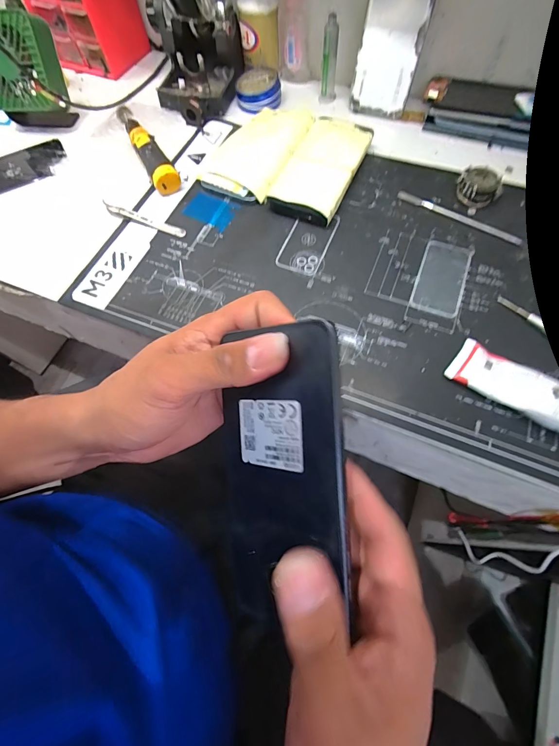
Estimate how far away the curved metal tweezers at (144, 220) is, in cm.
39.4
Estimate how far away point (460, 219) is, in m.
0.376
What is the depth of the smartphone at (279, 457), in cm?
17.7
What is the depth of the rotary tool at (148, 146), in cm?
43.4
